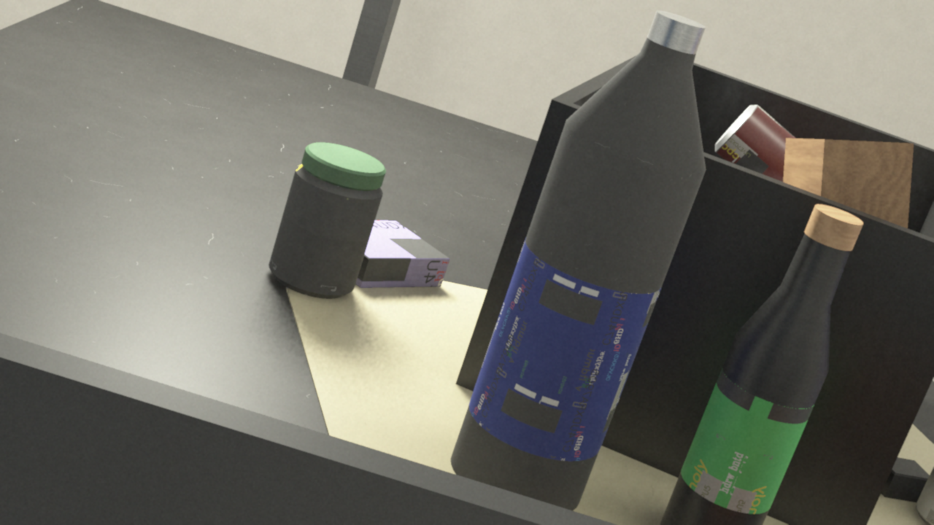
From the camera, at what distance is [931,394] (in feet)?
4.50

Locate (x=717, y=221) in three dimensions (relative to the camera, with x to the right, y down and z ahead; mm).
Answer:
(167, -27, 962)

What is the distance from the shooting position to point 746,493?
2.915 ft

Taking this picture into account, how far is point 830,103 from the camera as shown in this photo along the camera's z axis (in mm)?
4385

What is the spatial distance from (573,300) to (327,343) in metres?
0.26

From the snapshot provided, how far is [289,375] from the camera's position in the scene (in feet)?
3.20

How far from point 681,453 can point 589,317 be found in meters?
0.20

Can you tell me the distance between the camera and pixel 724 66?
14.047ft

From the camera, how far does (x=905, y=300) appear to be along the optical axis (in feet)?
3.08

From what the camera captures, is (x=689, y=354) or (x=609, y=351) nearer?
(x=609, y=351)

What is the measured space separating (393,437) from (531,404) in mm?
110

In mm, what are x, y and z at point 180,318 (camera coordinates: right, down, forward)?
(-200, 39, 1008)

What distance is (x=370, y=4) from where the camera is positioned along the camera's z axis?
2683 mm

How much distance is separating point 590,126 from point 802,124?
21.03 inches

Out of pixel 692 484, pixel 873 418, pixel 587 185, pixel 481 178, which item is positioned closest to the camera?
pixel 587 185

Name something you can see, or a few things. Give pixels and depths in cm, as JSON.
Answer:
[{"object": "jar", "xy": [327, 221], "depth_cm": 108.9}]

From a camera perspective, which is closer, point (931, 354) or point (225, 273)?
point (931, 354)

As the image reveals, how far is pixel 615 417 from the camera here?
1.01 meters
